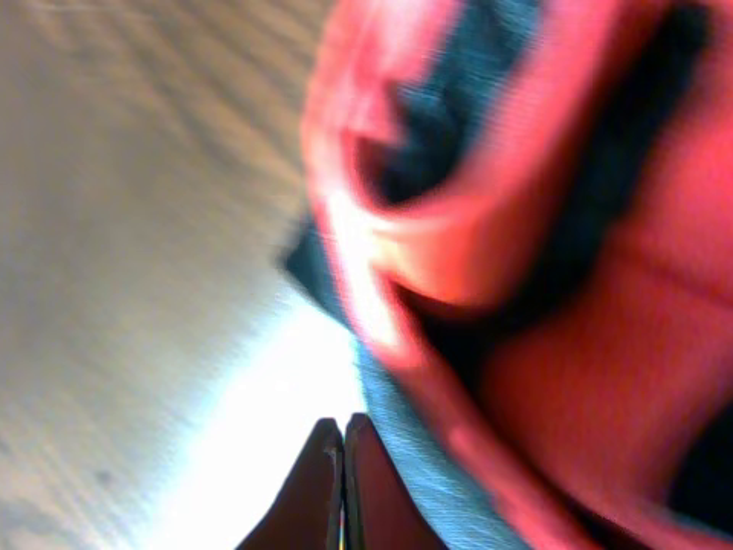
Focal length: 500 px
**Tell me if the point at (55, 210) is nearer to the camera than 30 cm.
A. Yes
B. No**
A

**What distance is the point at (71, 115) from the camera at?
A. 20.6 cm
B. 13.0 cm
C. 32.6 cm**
A

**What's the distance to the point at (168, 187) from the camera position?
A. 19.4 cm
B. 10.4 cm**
A

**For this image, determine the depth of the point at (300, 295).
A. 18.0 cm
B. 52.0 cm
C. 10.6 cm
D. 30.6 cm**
A

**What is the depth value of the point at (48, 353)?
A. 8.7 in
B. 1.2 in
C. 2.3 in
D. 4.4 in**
A

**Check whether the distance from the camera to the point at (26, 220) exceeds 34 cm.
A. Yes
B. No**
B

